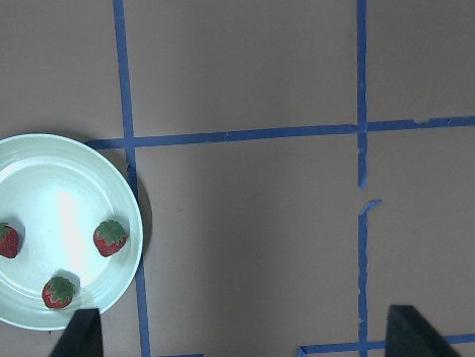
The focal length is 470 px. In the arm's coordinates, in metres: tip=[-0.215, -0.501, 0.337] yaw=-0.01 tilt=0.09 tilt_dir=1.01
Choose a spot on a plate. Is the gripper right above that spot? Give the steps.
Plate: at (49, 181)
Going straight down, the gripper lands at: (211, 200)
Error right in the image: about -0.164 m
Error up in the image: about 0.023 m
Image right, in the arm's axes = (cos(yaw), sin(yaw)) = (cos(-0.01), sin(-0.01)) = (1.000, -0.010)
Image up, in the arm's axes = (-sin(yaw), cos(yaw)) = (0.010, 1.000)
Move = error right * image right + error up * image up = -0.164 * (1.000, -0.010) + 0.023 * (0.010, 1.000) = (-0.164, 0.025) m
Target = tip + move = (-0.215, -0.501) + (-0.164, 0.025) = (-0.379, -0.476) m
Length of the move = sqrt((-0.164)^2 + 0.025^2) = 0.166 m
Lined up (within 0.02 m)? 0.166 >= 0.02, so no
